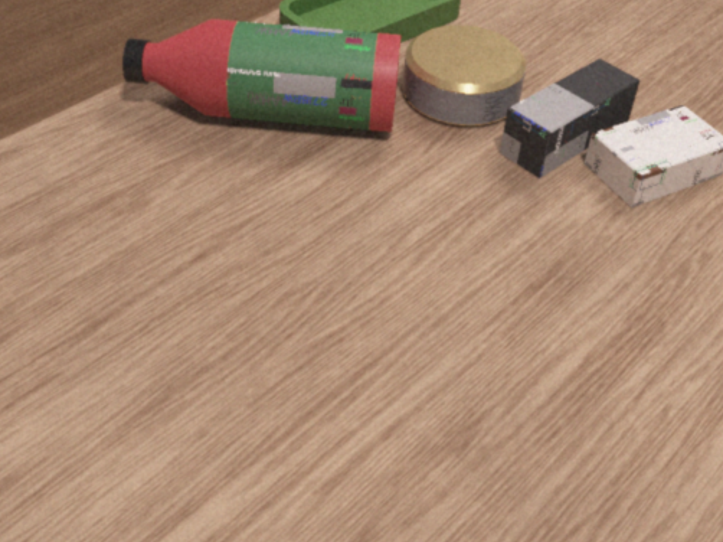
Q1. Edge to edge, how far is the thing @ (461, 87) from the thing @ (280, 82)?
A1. 5 mm

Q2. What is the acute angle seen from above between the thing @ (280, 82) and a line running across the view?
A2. 5°

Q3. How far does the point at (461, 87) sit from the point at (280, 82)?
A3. 122 mm

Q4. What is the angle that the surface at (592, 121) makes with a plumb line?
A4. 0°

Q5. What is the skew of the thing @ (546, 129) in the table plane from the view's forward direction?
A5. 45°

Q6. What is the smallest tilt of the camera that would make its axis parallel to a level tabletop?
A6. 45°

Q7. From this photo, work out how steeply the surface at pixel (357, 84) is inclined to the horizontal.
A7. 61°

